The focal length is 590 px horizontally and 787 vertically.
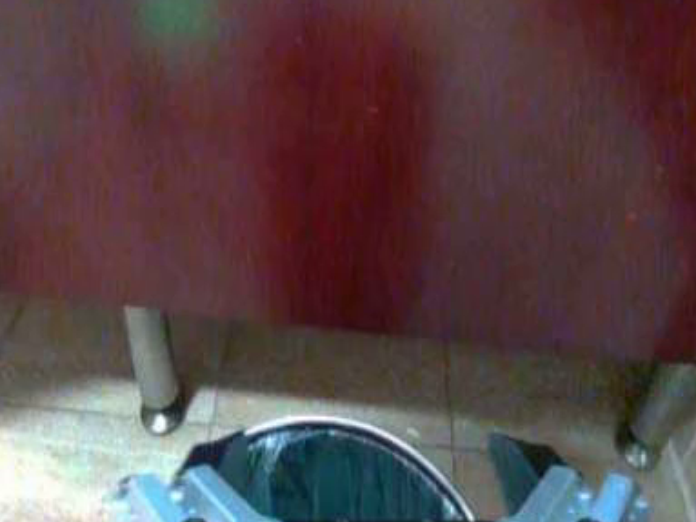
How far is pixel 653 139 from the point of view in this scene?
45.1 cm

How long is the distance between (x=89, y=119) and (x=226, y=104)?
0.111m

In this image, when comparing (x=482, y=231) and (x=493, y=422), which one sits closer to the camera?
(x=482, y=231)

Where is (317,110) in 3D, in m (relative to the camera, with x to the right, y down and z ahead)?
(-0.024, -0.086, 0.450)

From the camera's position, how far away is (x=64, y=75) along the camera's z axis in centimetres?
44.3

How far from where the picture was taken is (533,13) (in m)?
0.406

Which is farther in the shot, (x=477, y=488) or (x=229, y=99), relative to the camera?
(x=477, y=488)

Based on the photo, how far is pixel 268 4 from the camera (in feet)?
1.346

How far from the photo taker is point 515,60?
424mm

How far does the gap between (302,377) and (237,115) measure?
36.1cm

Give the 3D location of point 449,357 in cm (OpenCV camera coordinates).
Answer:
(13.3, 9.6, 78.6)

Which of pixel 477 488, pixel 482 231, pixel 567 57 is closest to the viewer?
pixel 567 57

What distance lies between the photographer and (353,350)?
2.576ft

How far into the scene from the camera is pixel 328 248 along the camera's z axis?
51.6 cm

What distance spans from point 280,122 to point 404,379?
0.381 metres

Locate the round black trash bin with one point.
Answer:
[331,471]

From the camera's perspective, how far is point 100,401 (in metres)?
0.720

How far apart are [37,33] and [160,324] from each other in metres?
0.268
